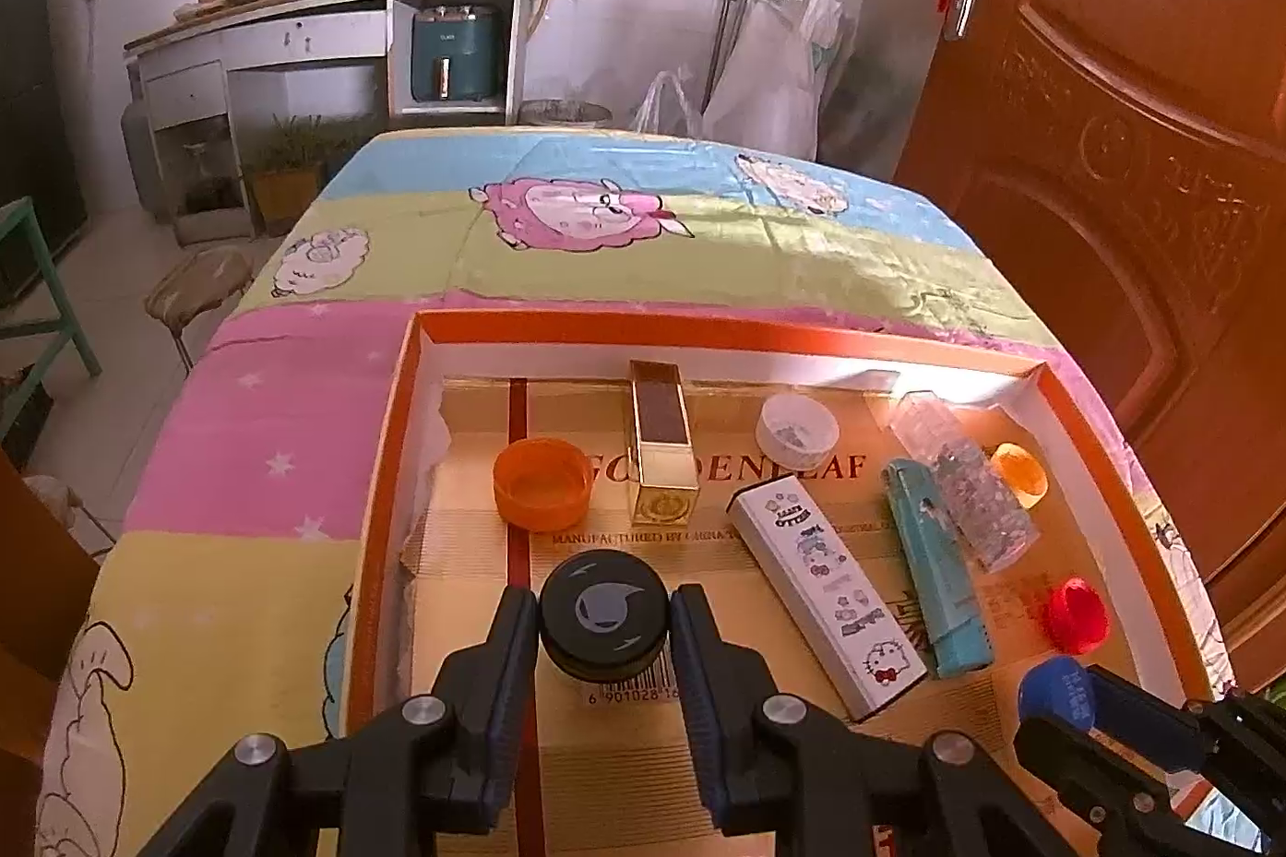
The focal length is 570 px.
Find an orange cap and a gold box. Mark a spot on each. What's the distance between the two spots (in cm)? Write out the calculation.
Orange cap: at (543, 483), depth ≈ 17.0 cm
Gold box: at (662, 446), depth ≈ 17.3 cm
Offset in the image plane ≈ 3.8 cm
Depth offset = 17.3 - 17.0 = 0.3 cm
Straight-line distance = √(offset in the image plane² + depth offset²) = √(3.8² + 0.3²) = 3.8 cm
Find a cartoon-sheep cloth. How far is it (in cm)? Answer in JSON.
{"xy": [612, 218], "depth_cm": 31.7}
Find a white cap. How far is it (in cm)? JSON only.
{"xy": [797, 429], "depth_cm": 19.7}
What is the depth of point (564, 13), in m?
1.379
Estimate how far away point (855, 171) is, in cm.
123.5
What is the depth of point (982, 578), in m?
0.172
